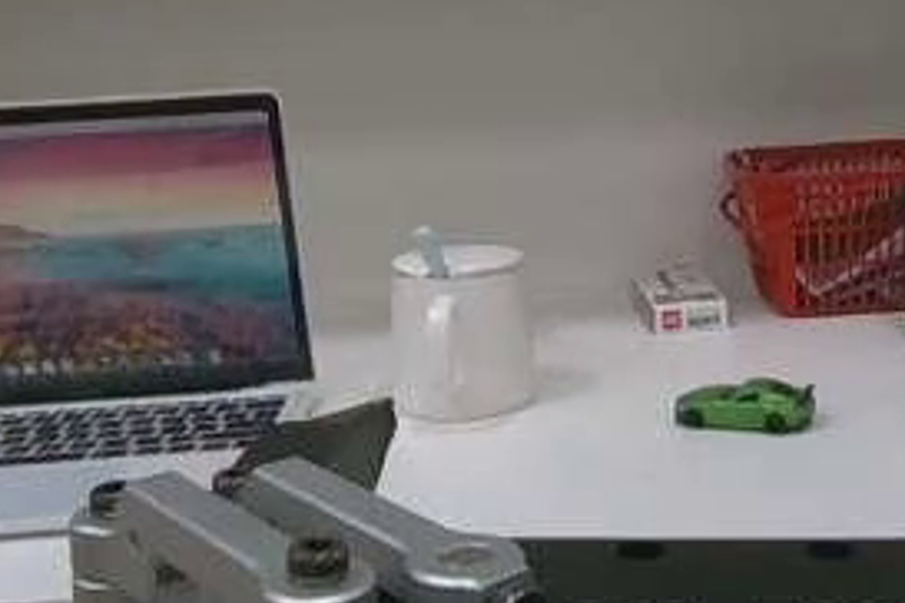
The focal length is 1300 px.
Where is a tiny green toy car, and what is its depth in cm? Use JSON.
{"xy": [747, 405], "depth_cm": 76.4}
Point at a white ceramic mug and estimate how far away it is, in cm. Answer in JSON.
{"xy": [462, 336], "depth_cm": 80.1}
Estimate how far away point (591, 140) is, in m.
1.16
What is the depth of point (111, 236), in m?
0.82
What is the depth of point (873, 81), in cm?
117.2
